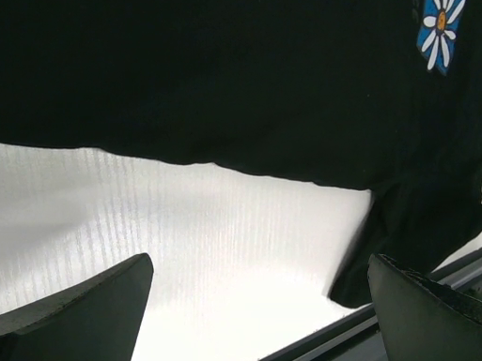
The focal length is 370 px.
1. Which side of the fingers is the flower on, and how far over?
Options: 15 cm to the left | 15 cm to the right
15 cm to the right
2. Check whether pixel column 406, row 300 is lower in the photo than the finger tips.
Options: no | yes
yes
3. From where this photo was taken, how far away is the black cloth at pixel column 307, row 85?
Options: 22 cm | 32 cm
22 cm
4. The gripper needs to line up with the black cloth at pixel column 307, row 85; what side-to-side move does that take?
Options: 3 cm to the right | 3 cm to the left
3 cm to the right
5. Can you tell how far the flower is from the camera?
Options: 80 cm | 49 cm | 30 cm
30 cm
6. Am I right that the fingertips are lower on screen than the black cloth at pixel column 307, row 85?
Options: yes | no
yes
